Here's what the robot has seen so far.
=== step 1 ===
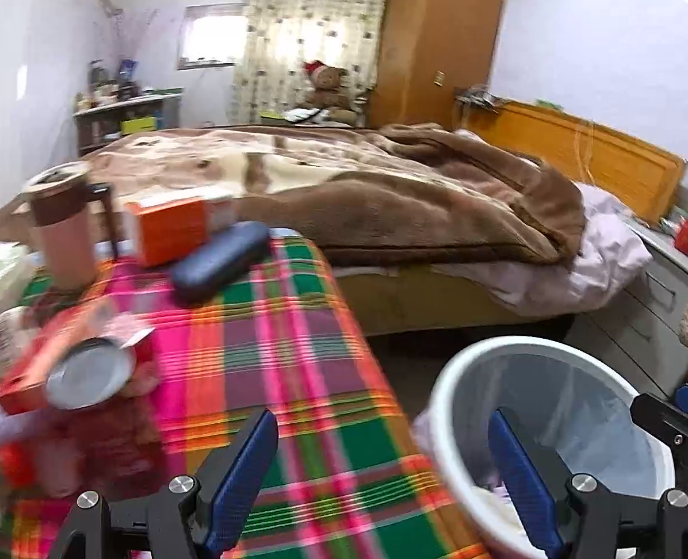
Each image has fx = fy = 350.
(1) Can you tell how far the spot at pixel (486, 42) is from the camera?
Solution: 68.1 inches.
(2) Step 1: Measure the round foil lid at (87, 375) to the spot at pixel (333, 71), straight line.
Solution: 105.6 inches.
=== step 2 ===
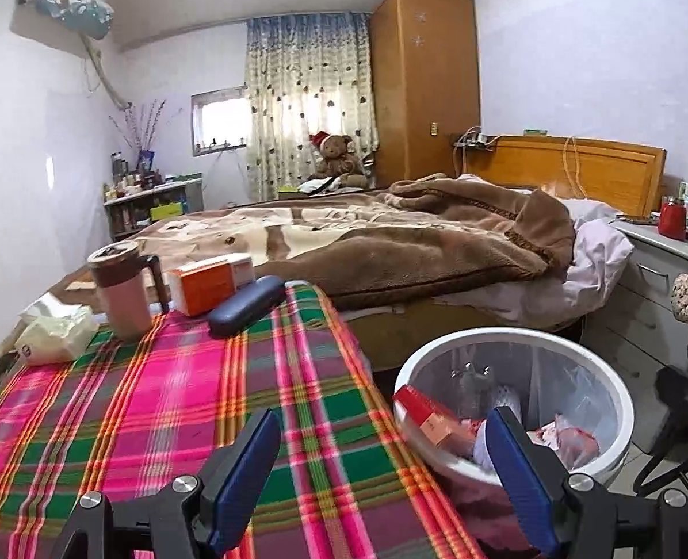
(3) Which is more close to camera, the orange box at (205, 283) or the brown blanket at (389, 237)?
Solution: The orange box.
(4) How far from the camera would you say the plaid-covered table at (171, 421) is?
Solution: 11.7 inches.
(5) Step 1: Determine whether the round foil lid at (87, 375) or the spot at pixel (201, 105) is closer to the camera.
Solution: The round foil lid at (87, 375).
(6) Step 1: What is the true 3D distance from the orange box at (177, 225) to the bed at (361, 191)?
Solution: 16.5 inches.
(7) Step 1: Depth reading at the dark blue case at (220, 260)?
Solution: 14.2 inches.
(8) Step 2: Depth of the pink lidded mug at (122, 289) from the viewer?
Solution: 17.5 inches.
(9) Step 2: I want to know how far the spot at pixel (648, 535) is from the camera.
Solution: 1.6 inches.
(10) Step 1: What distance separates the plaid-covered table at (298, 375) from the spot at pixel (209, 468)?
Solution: 7.3 inches.
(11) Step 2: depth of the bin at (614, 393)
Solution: 10.5 inches.
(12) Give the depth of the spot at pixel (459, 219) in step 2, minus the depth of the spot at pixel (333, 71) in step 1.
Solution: -38.5 inches.
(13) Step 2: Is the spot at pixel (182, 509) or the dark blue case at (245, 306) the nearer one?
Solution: The spot at pixel (182, 509).
